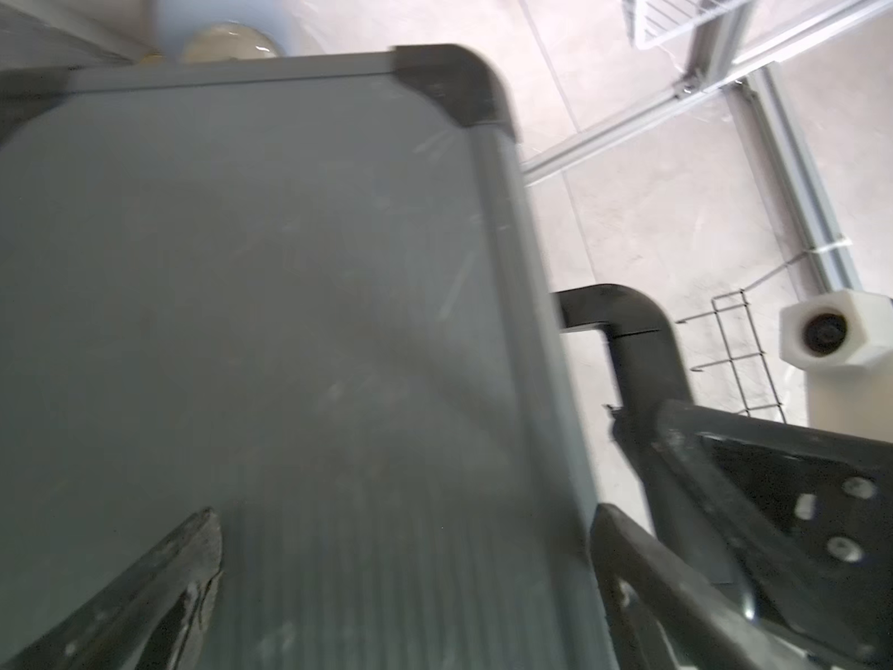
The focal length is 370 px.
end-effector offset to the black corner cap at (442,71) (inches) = 0.6 to the right; 4.1 up; 4.2 forward
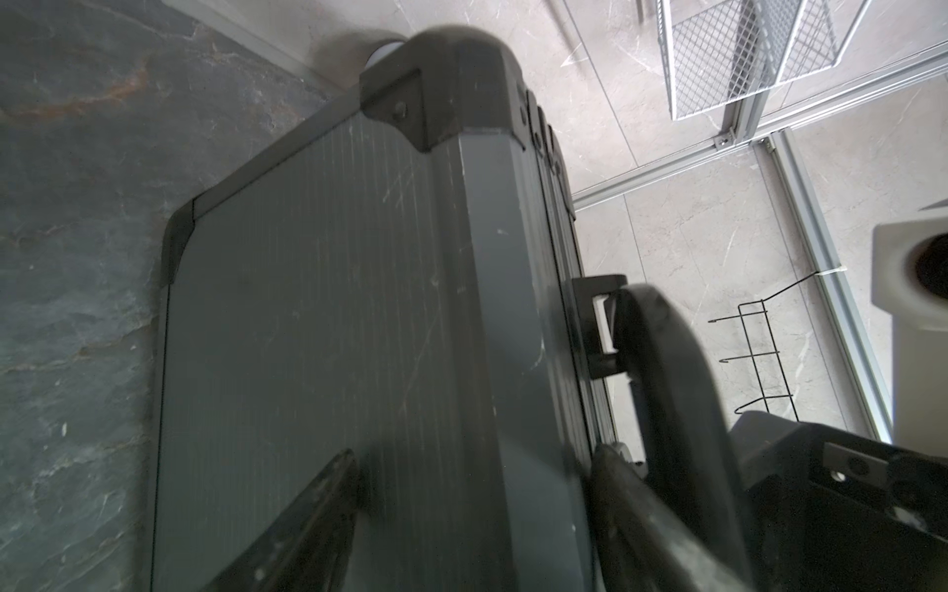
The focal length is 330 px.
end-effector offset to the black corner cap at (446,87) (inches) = 0.3 to the left; 3.7 up; 1.8 forward
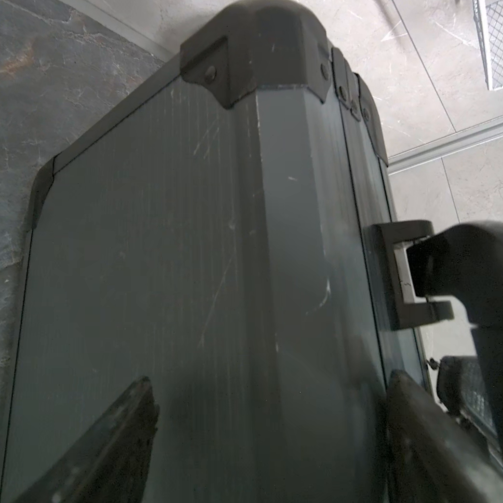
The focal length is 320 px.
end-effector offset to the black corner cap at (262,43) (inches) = 0.1 to the left; 3.4 up; 2.4 forward
